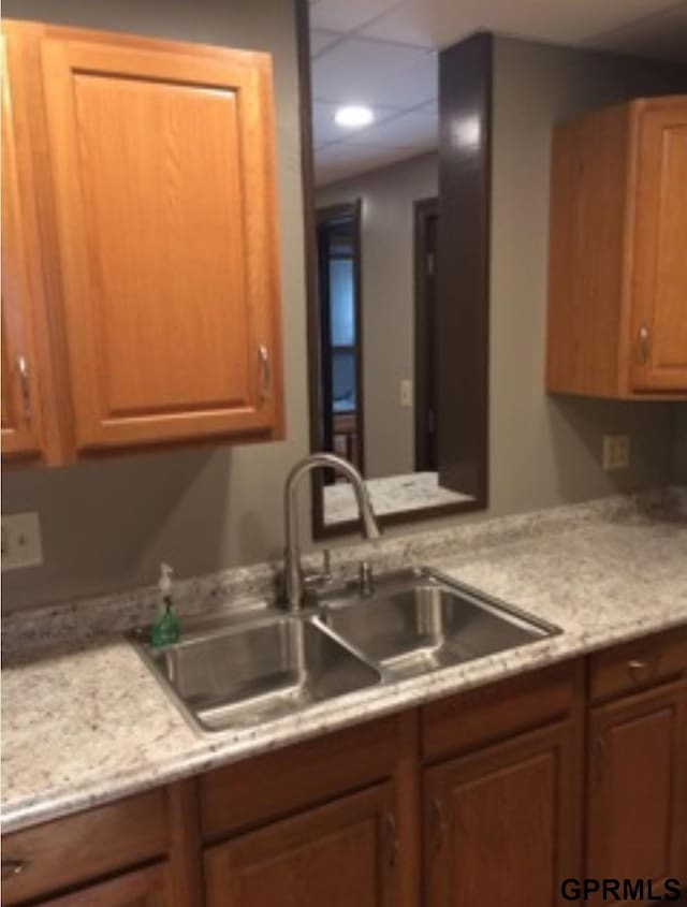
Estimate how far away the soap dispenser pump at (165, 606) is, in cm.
171.9
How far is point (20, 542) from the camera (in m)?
1.67
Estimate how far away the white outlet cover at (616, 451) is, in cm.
254.3
